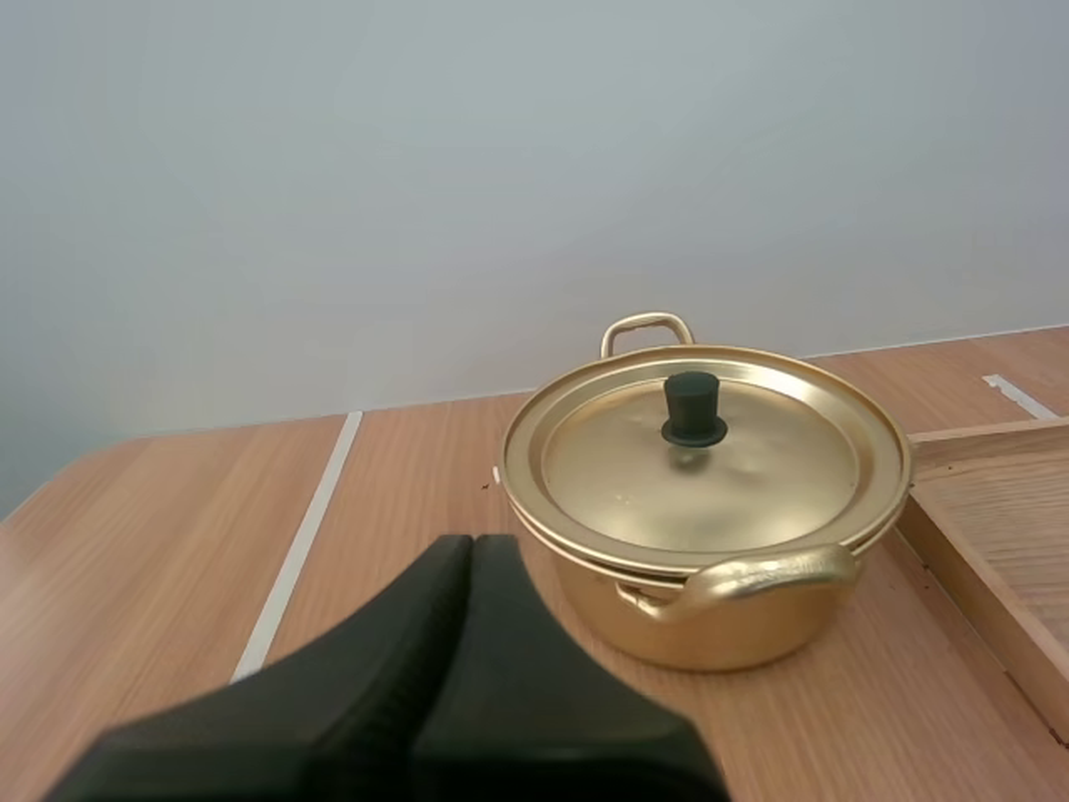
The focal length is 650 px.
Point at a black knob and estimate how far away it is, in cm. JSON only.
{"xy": [694, 406], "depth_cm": 26.8}
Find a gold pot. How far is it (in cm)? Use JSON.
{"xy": [710, 535], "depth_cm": 23.4}
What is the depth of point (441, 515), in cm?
38.0
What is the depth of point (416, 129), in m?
0.40
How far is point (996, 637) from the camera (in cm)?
25.4
